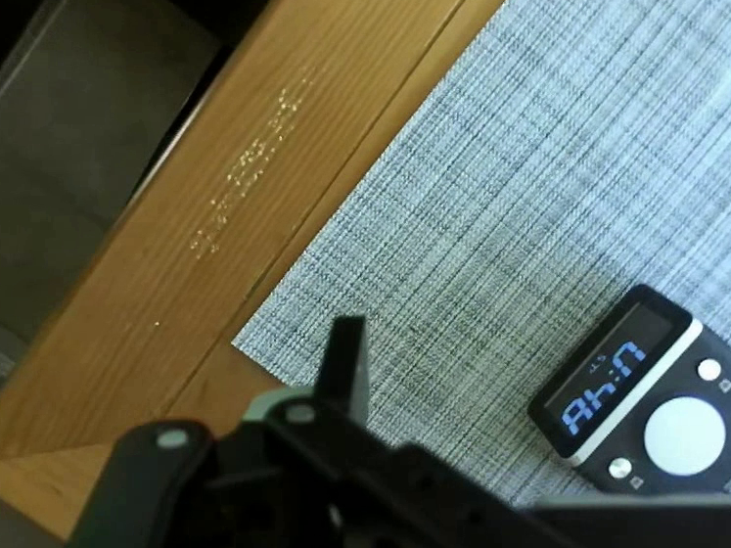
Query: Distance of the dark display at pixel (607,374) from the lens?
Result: Around 35.9 cm.
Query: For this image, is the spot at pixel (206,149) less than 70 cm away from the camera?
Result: Yes.
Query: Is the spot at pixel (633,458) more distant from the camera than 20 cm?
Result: Yes.
